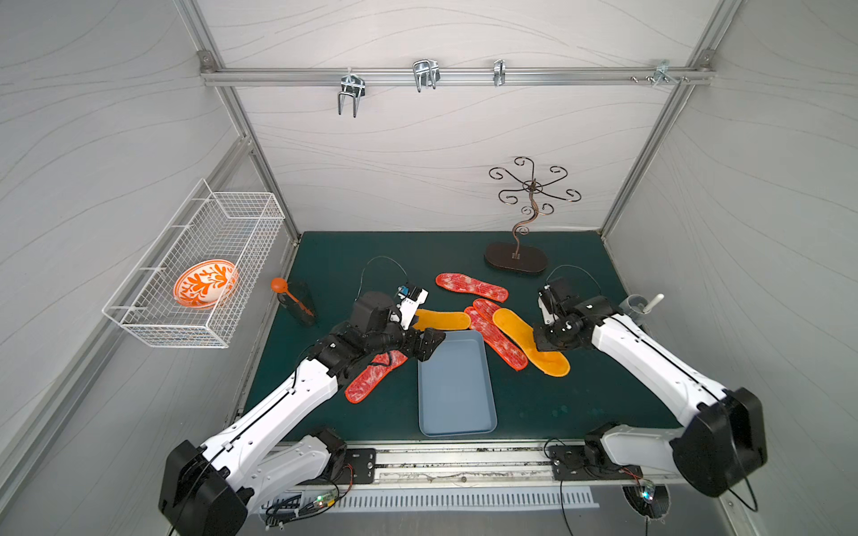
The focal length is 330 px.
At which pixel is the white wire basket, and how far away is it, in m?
(193, 289), 0.658 m
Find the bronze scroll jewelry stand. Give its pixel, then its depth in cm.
(508, 255), 115.4 cm
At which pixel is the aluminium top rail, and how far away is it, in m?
(210, 77), 0.790 m
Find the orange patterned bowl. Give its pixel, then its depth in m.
(204, 284), 0.675 m
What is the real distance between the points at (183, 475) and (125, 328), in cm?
31.0
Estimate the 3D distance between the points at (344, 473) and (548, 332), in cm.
55.7
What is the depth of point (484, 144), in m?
1.007
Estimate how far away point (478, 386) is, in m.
0.878
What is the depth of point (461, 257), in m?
1.176
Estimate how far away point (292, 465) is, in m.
0.557
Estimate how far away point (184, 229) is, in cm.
69.2
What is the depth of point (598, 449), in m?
0.668
